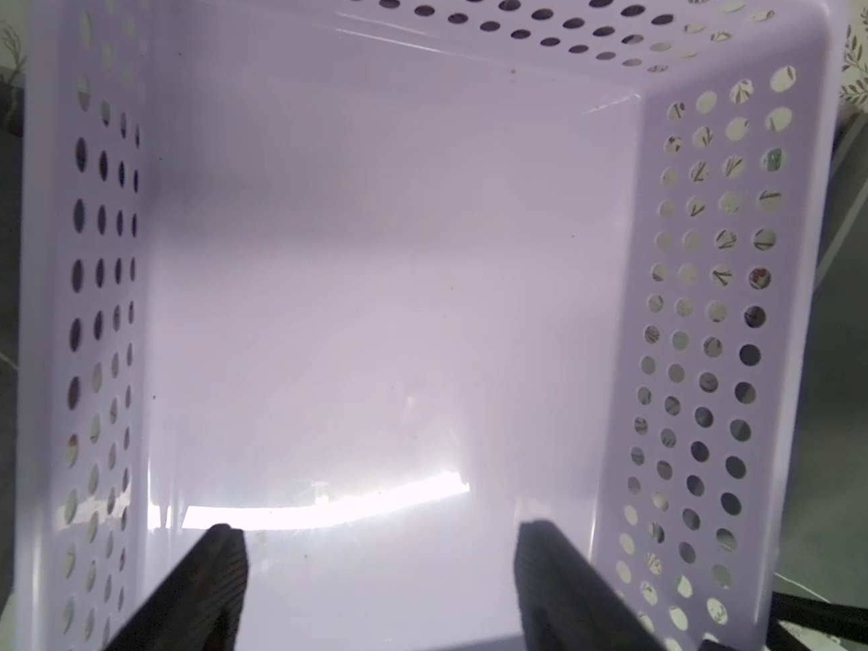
Side offset from my fingertips to the basket at (426,145)? (in cm) Answer in JSON. Positive means left.
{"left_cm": -2.5}
Estimate how much forward motion is left before the fingertips draw even with the basket at (426,145). (in cm) Answer in JSON.
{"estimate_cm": 15.1}
